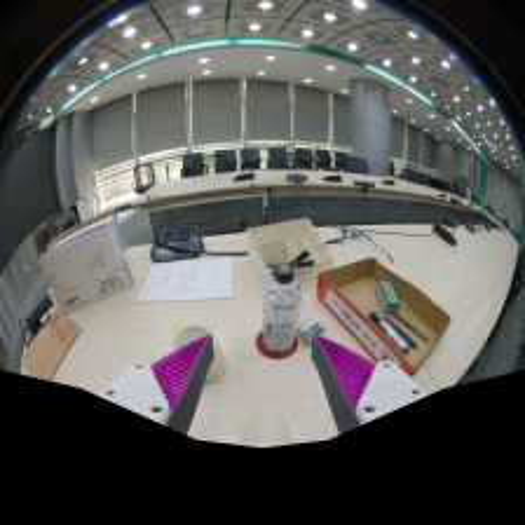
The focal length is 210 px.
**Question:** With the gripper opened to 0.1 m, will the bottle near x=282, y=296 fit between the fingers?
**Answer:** yes

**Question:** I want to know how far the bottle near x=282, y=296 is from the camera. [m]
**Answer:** roughly 0.310 m

